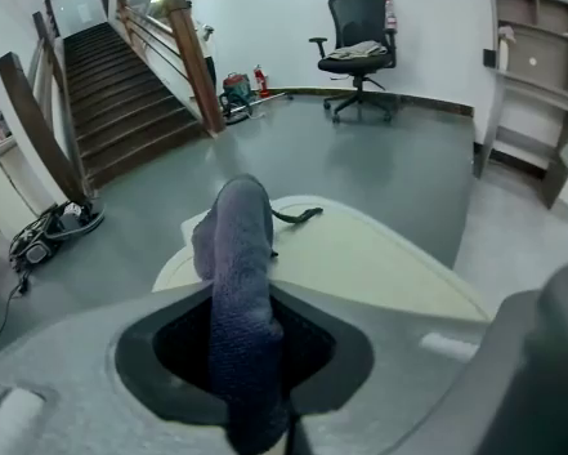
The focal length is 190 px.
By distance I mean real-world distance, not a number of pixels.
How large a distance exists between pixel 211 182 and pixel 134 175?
837 millimetres

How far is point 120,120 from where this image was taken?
1.302m

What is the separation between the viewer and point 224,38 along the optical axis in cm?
205.5

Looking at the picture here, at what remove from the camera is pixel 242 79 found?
1.936 meters

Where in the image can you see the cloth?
(235, 233)

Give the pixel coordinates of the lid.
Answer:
(376, 257)

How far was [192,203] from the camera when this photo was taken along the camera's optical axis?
0.892 metres

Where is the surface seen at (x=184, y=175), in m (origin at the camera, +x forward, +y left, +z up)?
(1.096, 0.628, 0.315)

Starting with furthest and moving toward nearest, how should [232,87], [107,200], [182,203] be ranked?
1. [232,87]
2. [107,200]
3. [182,203]

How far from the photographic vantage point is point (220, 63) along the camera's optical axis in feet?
8.287

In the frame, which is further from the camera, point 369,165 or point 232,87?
point 232,87

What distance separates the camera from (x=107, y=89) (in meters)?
1.333

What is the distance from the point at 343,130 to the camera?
1218mm

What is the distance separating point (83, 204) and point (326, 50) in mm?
2533

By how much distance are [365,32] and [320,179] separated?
140.1 centimetres

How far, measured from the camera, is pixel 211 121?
1492 millimetres

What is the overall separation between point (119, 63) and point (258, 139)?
2.616m

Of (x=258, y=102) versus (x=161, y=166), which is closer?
(x=161, y=166)

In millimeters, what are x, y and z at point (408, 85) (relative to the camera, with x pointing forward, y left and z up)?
(1298, -1143, 1133)
